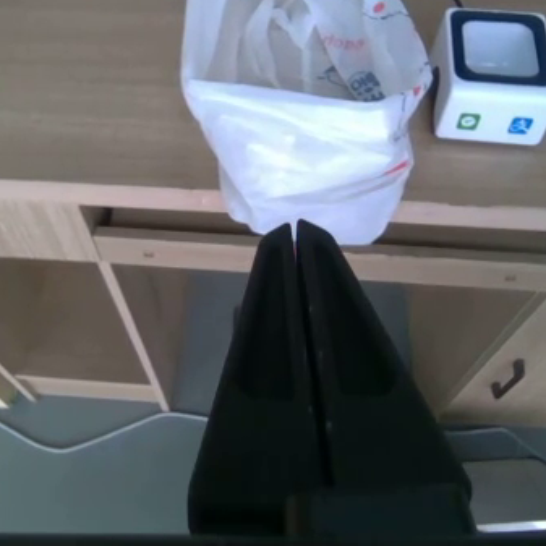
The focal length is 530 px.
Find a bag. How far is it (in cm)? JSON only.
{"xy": [298, 109], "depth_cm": 34.9}
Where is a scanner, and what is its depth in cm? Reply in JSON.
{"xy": [501, 73], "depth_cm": 43.7}
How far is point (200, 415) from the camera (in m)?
1.028
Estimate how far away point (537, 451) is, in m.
0.986
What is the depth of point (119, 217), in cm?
53.6
